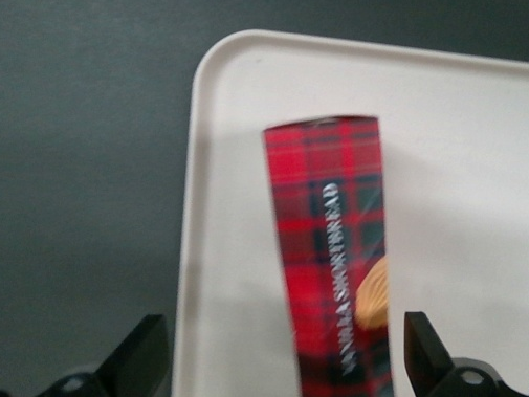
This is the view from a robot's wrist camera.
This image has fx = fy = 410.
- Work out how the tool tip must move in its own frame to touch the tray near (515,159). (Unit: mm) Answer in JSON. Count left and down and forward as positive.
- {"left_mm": -136, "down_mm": -54, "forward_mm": 92}
